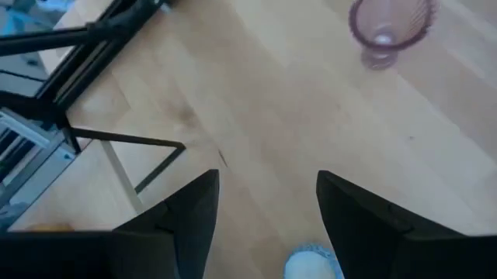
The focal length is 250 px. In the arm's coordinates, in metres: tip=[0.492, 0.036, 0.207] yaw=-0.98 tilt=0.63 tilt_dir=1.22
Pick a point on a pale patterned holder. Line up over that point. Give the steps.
Pale patterned holder: pixel (311, 265)
Going straight down, the gripper lands at: (326, 176)
Offset right in the picture ~ -0.017 m
Offset up in the picture ~ -0.096 m
Picture right, in the arm's axes = (cos(yaw), sin(yaw)) = (cos(-0.98), sin(-0.98)) = (0.557, -0.830)
Picture up, in the arm's axes = (-sin(yaw), cos(yaw)) = (0.830, 0.557)
Move = offset right * picture right + offset up * picture up = -0.017 * (0.557, -0.830) + (-0.096) * (0.830, 0.557) = (-0.089, -0.039) m
Goal = tip + move = (0.492, 0.036) + (-0.089, -0.039) = (0.403, -0.003) m
Length of the move = sqrt((-0.089)**2 + (-0.039)**2) = 0.097 m
Lined up to begin with (within 0.02 m)? 0.097 >= 0.02, so no
